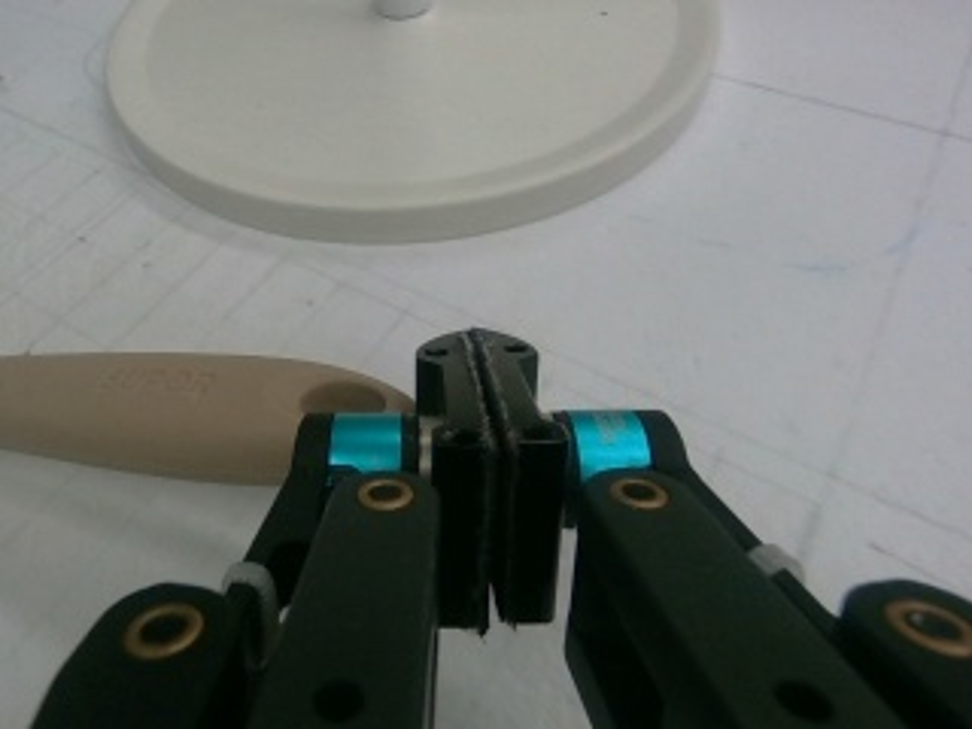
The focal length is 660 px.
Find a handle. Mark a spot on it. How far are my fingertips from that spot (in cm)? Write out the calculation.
Where the fingertips would meet: at (452, 402), depth ≈ 11.2 cm
Handle: at (107, 411), depth ≈ 13.9 cm
Forward = object depth − fingertip depth = 13.9 − 11.2 = 2.7 cm
Right of the fingertips ≈ -7.0 cm
Down from the fingertips ≈ 0.4 cm
Distance = √(forward² + right² + down²) = √(2.7² + (-7.0)² + 0.4²) = 7.5 cm
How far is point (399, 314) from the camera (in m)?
0.166
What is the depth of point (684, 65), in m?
0.197
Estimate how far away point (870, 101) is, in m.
0.198
